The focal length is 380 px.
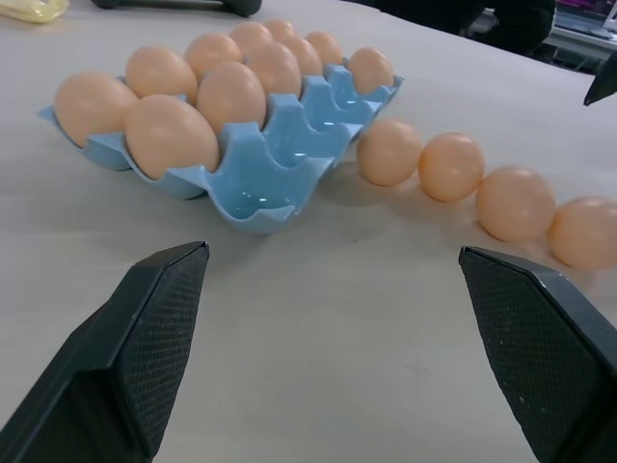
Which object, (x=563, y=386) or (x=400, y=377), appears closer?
(x=563, y=386)

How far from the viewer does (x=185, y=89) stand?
222mm

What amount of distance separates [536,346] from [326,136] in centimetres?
17.6

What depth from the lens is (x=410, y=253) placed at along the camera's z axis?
0.637ft

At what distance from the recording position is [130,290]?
70mm

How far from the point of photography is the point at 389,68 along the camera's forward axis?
31.2 centimetres

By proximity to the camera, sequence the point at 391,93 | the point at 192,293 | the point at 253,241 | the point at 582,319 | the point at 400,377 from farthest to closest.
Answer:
the point at 391,93 > the point at 253,241 > the point at 400,377 > the point at 192,293 > the point at 582,319

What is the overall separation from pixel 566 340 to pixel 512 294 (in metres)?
0.017

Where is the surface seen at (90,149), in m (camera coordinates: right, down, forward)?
(-0.106, -0.041, 0.184)

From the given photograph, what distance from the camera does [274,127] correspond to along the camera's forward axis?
8.68 inches

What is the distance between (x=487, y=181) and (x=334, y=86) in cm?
13.7

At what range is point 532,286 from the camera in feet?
0.241

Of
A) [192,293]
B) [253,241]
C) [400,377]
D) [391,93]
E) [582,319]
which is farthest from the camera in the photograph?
[391,93]

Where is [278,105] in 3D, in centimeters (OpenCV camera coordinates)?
(-1.7, -7.5, 22.3)

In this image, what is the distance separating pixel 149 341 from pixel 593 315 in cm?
7.8

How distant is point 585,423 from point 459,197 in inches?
7.15

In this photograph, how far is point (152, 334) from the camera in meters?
0.068

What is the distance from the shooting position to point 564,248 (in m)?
0.202

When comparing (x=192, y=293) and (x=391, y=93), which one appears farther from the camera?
(x=391, y=93)

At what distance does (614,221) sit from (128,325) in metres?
0.228

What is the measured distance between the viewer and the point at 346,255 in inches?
7.32

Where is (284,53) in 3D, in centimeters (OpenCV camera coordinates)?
(-1.5, -11.8, 24.9)
